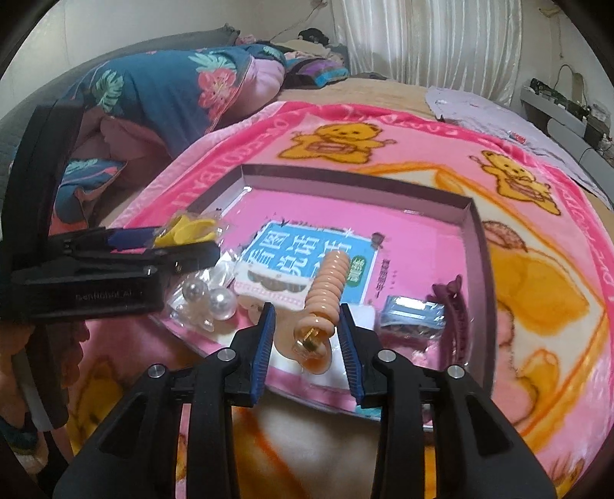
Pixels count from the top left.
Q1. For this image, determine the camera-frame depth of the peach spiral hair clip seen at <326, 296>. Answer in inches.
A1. 4.6 inches

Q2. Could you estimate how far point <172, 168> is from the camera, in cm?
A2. 38.6 centimeters

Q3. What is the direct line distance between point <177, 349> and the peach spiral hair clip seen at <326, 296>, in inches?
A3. 5.5 inches

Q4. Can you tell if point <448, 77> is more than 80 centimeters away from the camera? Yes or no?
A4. yes

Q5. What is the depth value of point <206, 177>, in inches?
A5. 14.7 inches

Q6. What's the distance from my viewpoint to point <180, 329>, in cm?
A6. 17.3 centimeters

